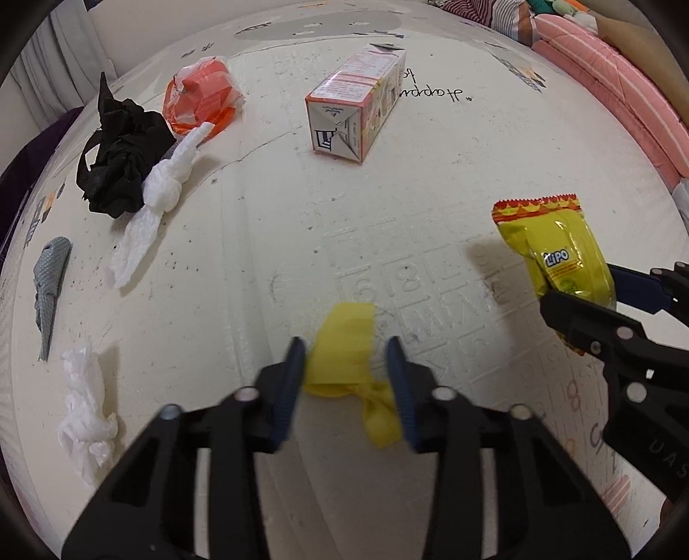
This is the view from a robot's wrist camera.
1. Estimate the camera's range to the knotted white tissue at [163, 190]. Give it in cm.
13.5 cm
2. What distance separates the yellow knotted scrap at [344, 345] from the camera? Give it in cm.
11.4 cm
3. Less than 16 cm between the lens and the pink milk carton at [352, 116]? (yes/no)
yes
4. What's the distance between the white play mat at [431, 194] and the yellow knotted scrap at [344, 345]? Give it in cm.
10.7 cm
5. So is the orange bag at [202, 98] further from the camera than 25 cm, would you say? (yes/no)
no
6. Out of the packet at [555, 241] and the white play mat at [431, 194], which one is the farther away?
the white play mat
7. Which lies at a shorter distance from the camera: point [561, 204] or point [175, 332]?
point [561, 204]
